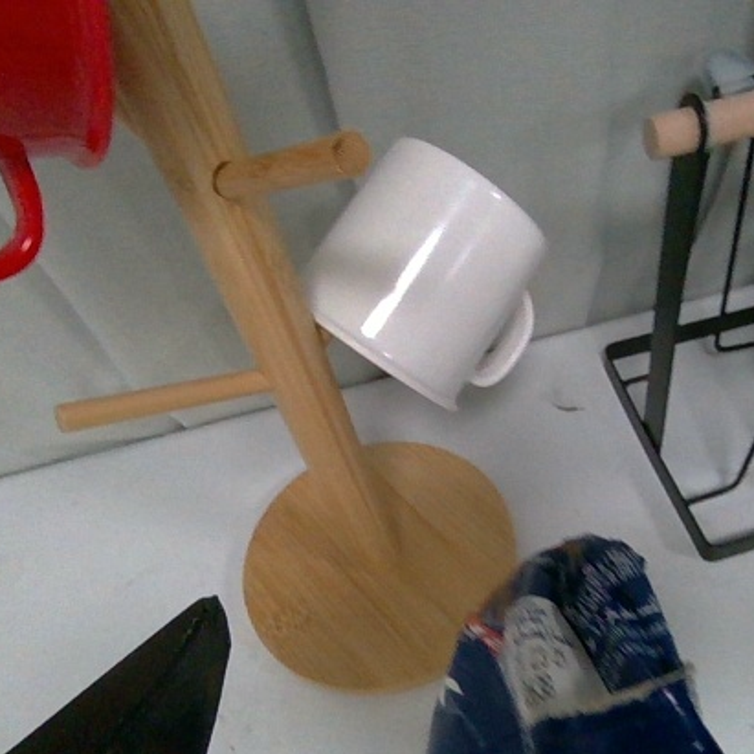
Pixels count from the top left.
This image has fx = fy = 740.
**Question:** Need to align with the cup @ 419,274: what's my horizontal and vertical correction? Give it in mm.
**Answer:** 17 mm to the left, then 4 mm up

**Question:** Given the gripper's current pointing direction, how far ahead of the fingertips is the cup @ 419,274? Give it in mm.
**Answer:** 144 mm

